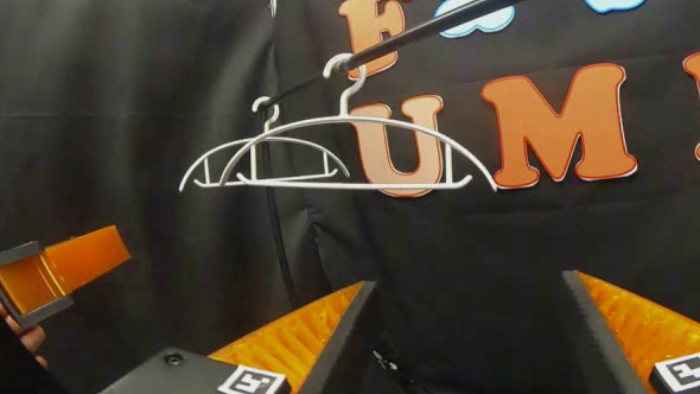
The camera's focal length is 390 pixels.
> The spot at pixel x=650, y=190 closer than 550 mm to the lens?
No
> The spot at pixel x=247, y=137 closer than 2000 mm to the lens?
Yes
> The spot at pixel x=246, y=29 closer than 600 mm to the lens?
No
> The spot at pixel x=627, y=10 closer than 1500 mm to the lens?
Yes
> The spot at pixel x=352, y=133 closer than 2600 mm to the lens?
Yes
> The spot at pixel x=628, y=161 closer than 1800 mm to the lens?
Yes
